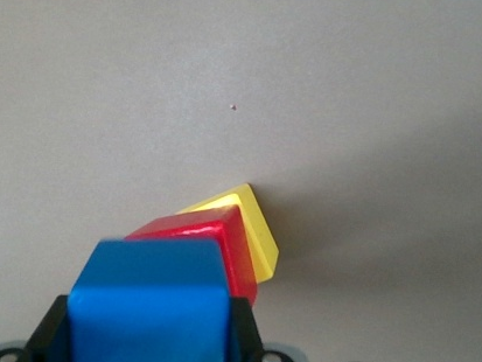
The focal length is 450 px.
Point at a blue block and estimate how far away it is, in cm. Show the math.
Location: (147, 300)
Endpoints: (72, 334), (227, 332)
Apparent size = √((227 - 72)² + (334 - 332)²) = 155 px
True size ≈ 4.7 cm
Distance from the camera = focal length × true size / apparent size = 450 × 4.7 / 155 = 13.6 cm
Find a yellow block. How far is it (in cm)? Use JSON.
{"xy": [264, 249], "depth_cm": 24.8}
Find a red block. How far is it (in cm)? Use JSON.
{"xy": [219, 224], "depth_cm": 19.7}
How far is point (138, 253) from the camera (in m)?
0.164
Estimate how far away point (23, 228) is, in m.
0.337
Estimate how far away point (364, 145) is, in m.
0.270
